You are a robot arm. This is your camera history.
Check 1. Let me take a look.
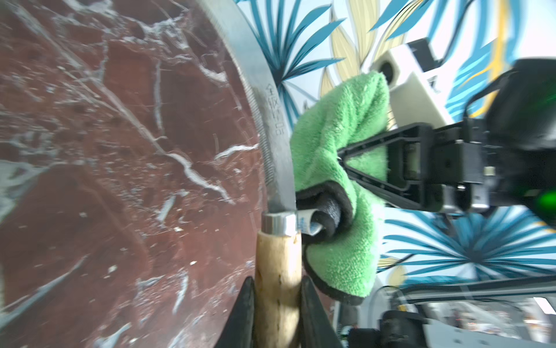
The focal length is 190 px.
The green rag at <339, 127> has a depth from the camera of 14.9 cm.
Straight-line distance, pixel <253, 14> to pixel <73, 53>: 41.9 cm.
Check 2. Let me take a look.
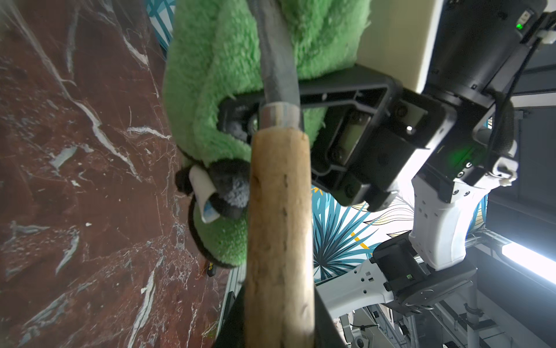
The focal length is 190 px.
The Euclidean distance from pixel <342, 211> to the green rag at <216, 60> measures 70.5 cm.
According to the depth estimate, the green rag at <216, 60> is 6.9 cm from the camera.
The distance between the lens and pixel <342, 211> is 70.5 cm.
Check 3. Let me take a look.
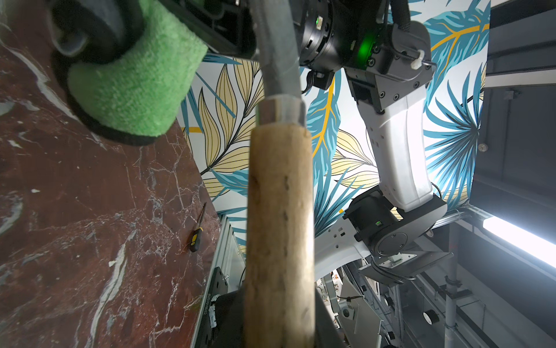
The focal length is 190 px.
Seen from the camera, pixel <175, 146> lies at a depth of 46.1 cm.
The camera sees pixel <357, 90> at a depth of 24.6 cm.
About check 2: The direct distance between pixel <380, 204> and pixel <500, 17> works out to 14.9 cm.
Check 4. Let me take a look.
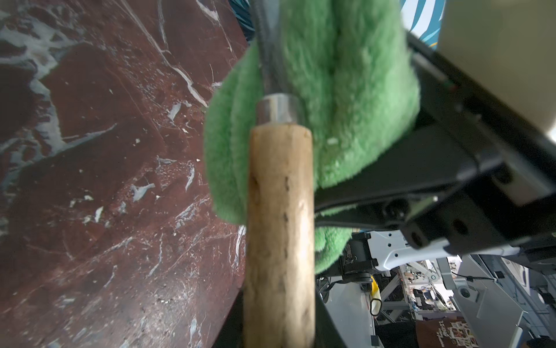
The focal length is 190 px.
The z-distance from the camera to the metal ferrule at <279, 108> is 5.8 cm.
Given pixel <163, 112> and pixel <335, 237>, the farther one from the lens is pixel <163, 112>.
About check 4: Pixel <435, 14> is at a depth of 44.5 cm.
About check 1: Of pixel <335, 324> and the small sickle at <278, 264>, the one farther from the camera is pixel <335, 324>.
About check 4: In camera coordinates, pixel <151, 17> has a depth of 27.1 cm.
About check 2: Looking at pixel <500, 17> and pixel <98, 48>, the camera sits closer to pixel <500, 17>.
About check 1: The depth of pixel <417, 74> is 17.2 cm.
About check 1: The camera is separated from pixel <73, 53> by 21.1 cm.
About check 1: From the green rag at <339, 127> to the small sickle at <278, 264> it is 11.1 cm.
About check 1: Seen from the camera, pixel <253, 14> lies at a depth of 49.8 cm.
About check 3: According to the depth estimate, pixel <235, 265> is 63.9 cm from the camera.
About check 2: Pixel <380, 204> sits 11.3 cm from the camera.
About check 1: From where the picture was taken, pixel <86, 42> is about 22.5 cm away.
